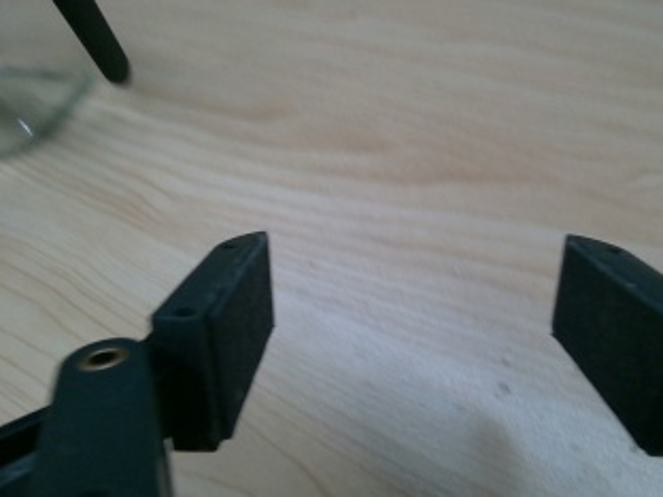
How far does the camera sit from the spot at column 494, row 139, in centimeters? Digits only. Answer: 19.3
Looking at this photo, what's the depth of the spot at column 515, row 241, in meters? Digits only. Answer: 0.159
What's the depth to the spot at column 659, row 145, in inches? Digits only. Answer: 7.2
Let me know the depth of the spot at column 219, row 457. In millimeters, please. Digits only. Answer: 125
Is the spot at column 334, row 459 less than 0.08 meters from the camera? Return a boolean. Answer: False
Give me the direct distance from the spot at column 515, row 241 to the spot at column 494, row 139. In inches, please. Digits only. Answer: 2.2
